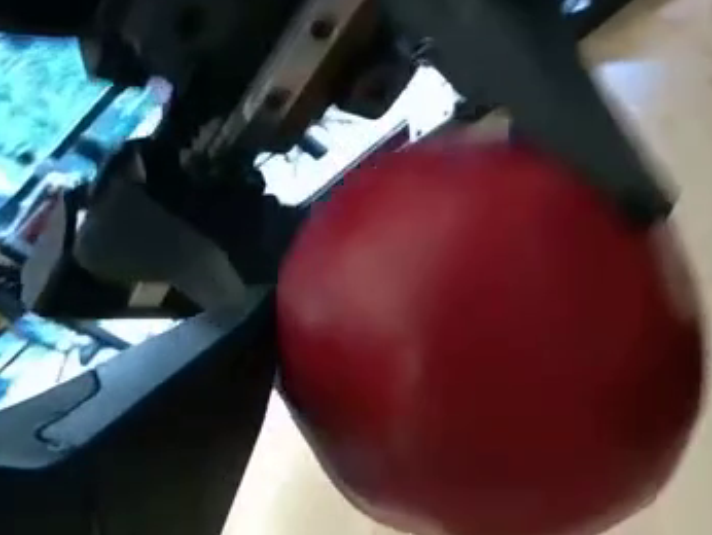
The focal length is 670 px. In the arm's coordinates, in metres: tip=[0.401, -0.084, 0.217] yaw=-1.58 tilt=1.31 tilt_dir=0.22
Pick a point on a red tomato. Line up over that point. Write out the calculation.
Red tomato: pixel (490, 338)
Where the gripper would land: (509, 316)
Error right in the image ≈ 0.010 m (as if seen from straight overhead; perspective puts the point's pixel left of the landing spot)
Error up in the image ≈ -0.022 m
Image right, in the arm's axes = (cos(yaw), sin(yaw)) = (cos(-1.58), sin(-1.58)) = (-0.009, -1.000)
Image up, in the arm's axes = (-sin(yaw), cos(yaw)) = (1.000, -0.009)
Move = error right × image right + error up × image up = 0.010 × (-0.009, -1.000) + (-0.022) × (1.000, -0.009) = (-0.022, -0.010) m
New position = tip + move = (0.401, -0.084) + (-0.022, -0.010) = (0.379, -0.094) m
Distance to move = √((-0.022)² + (-0.010)²) = 0.024 m
Lined up before the move (within 0.02 m)? 0.024 ≥ 0.02, so no
